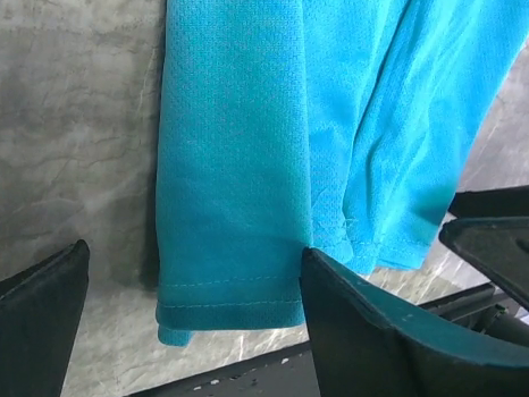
axial distance tip to the cloth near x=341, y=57 ... 76 mm
the cloth sideways distance from gripper ... 57 mm to the right
